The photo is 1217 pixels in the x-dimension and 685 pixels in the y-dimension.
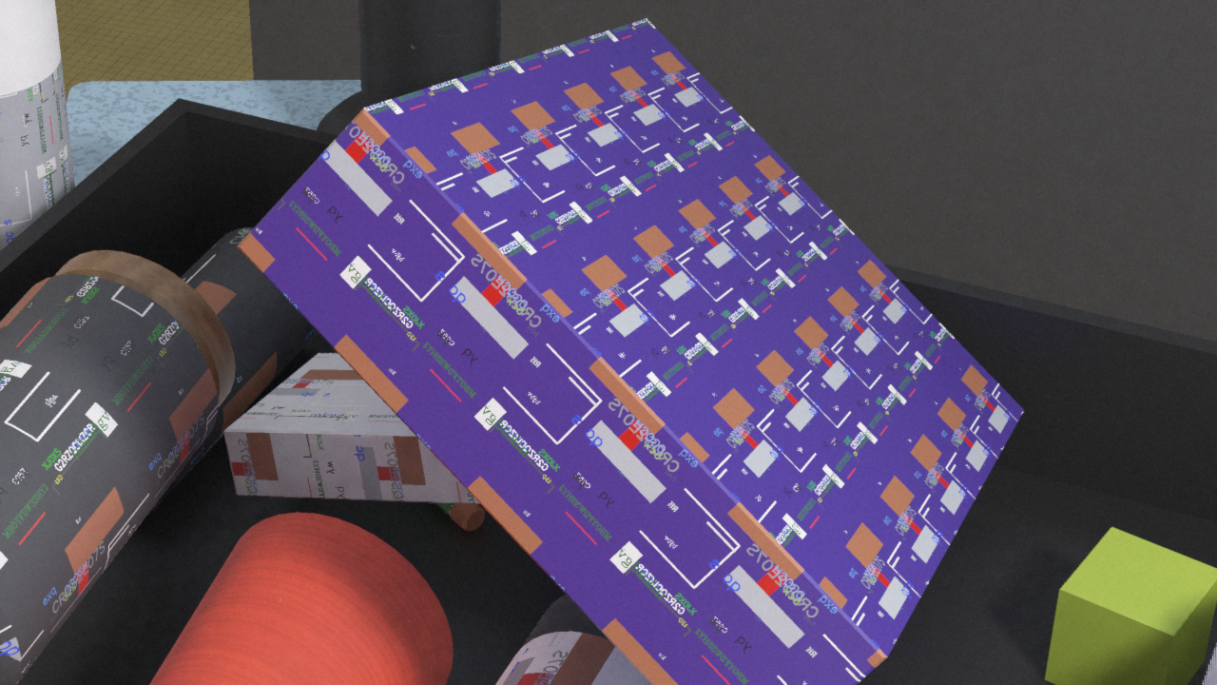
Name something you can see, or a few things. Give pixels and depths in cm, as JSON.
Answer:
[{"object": "jar", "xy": [93, 428], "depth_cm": 79.4}]

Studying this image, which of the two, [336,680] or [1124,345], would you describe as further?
[1124,345]

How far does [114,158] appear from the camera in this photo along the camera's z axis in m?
0.995

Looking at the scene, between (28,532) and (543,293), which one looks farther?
(28,532)

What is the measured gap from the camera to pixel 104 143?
1.154 m

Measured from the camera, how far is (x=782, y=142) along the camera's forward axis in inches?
56.35

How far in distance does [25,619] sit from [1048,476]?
395 mm

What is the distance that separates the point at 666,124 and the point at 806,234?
0.220 ft

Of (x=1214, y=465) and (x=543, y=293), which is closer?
(x=543, y=293)

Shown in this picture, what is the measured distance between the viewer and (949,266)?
1.443 meters

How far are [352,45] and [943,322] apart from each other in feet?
2.068

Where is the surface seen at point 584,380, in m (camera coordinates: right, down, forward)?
(-0.006, 0.010, 0.668)

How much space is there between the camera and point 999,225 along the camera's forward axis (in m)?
1.419

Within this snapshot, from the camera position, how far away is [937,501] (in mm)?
779

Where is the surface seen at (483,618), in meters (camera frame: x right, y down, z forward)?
(-0.044, 0.096, 0.882)

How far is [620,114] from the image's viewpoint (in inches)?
32.56

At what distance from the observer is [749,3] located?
1.390 metres

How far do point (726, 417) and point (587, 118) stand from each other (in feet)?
0.460
